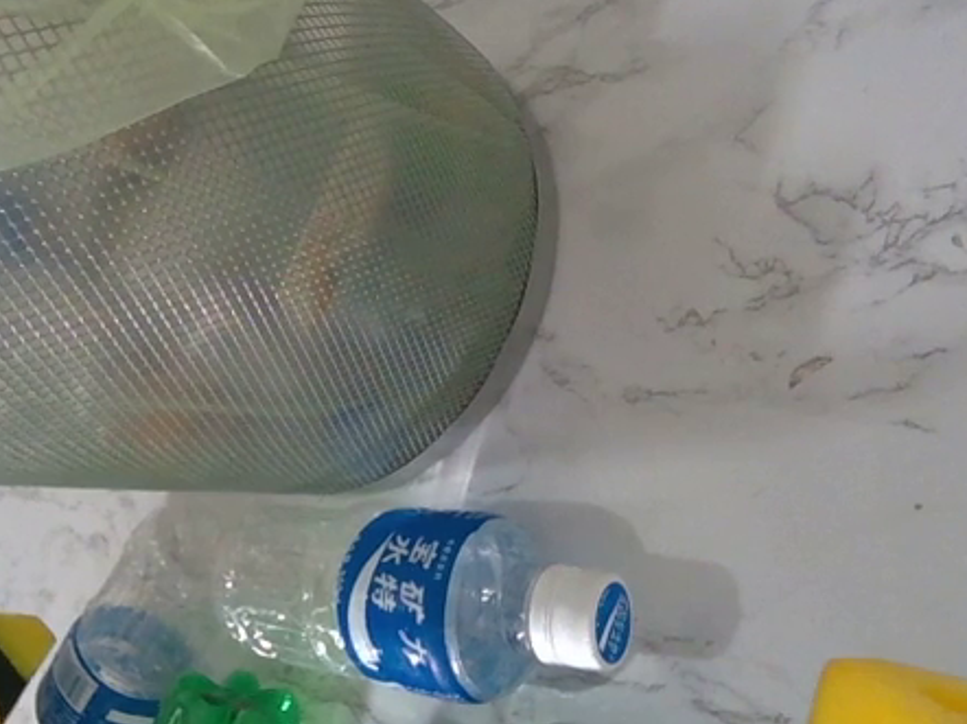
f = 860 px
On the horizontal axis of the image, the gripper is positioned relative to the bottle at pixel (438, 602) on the left.
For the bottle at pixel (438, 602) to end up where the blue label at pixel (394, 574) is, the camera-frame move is 0.5 inches left, 0.2 inches up and 0.5 inches forward.
